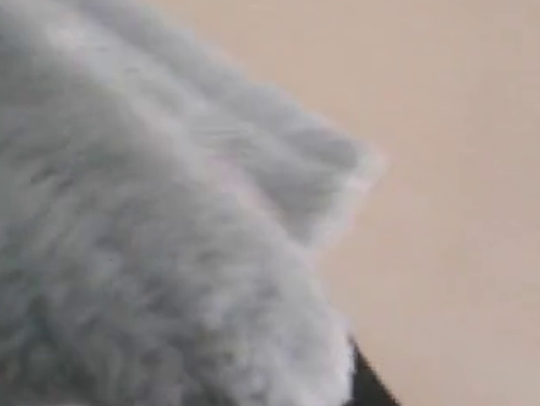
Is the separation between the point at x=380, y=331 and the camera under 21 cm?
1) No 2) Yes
1)
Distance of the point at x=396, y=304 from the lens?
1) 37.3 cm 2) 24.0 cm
1)
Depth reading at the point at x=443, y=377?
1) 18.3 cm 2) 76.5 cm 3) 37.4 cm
3)
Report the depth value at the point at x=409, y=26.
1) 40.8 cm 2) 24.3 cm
1)
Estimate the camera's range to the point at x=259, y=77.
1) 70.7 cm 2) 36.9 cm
2)
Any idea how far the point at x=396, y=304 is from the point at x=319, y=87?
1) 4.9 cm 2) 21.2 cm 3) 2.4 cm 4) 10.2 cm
4)
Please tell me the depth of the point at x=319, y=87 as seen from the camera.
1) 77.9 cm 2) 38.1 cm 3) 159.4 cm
2)
